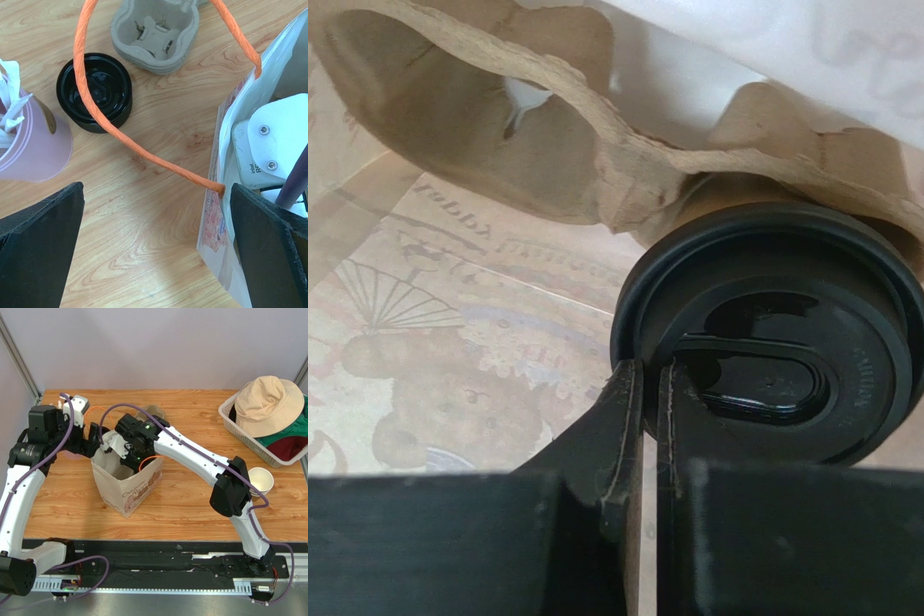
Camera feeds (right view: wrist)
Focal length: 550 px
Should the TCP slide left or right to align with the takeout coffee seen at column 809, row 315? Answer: Right.
